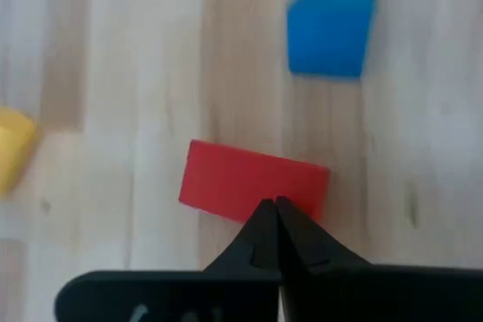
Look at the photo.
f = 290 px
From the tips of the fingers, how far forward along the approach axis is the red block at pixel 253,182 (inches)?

The red block at pixel 253,182 is 0.3 in ahead.

